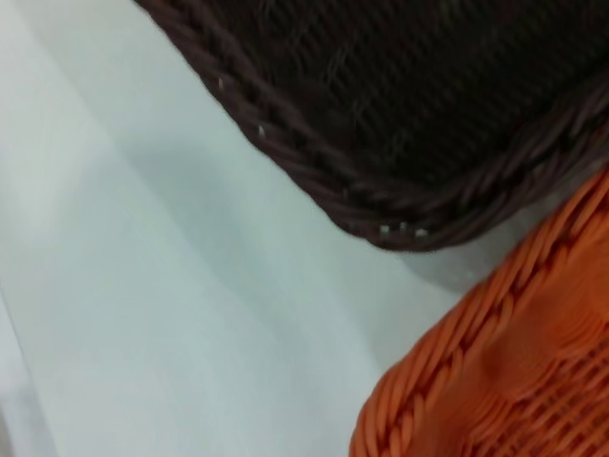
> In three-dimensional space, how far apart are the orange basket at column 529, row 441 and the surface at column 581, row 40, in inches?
7 in.
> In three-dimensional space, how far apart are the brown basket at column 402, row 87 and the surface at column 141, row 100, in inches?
4 in.
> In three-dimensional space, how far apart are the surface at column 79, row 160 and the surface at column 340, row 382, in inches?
6 in.
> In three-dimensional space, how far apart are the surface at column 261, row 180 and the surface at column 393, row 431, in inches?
5 in.
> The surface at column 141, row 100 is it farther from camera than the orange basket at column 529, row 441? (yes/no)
Yes.
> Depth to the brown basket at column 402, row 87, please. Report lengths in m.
0.33 m.
